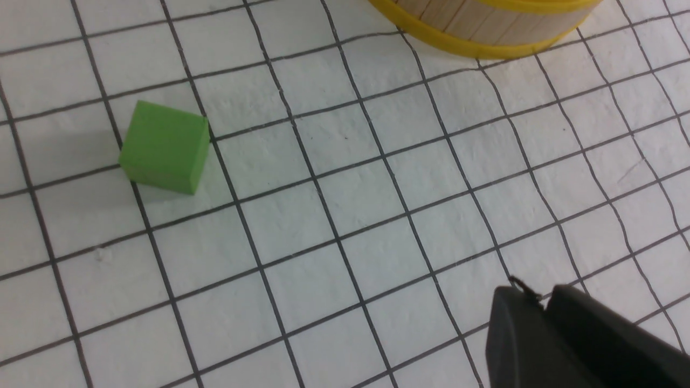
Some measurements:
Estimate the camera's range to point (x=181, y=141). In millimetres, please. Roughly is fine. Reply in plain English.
From the lens, point (x=181, y=141) is about 242mm away.
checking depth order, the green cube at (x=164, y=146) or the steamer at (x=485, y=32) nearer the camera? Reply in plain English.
Comparing how far the green cube at (x=164, y=146) and the steamer at (x=485, y=32) are from the camera, the nearer is the green cube.
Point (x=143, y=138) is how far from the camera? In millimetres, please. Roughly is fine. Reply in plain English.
The camera sees point (x=143, y=138) at a depth of 239mm.
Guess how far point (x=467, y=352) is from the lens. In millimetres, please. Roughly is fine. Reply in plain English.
Seen from the camera, point (x=467, y=352) lies at a depth of 298mm.
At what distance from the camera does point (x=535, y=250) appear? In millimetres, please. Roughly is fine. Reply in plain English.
From the lens, point (x=535, y=250) is about 331mm away.
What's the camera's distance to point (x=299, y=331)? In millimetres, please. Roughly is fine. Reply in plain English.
Point (x=299, y=331) has a depth from the camera of 274mm.
